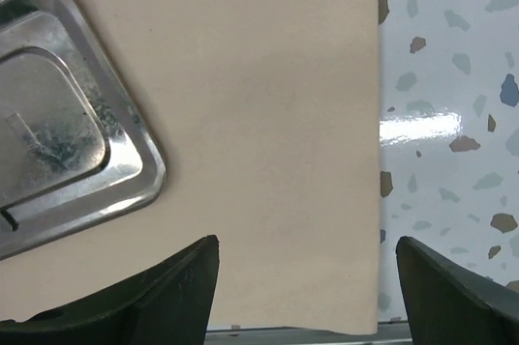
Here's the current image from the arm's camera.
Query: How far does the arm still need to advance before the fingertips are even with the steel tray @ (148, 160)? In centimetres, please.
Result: 11.6 cm
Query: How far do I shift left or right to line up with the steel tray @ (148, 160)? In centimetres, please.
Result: 11.7 cm left
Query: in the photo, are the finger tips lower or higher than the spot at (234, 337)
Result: higher
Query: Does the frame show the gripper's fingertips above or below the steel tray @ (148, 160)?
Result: below
